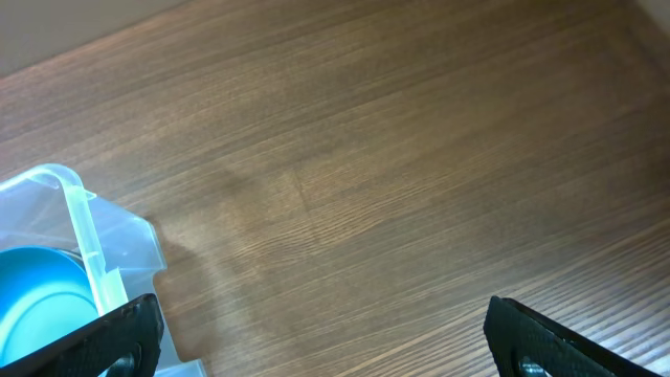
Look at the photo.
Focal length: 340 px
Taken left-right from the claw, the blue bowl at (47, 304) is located 11 inches to the left.
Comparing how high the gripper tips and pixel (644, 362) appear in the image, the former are higher.
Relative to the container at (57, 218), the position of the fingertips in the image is lower.
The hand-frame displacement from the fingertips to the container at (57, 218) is 10 inches to the left, 3 inches down and 8 inches forward.
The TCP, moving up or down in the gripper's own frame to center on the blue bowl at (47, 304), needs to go 7 inches down.
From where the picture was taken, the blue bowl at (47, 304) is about 13 inches away.
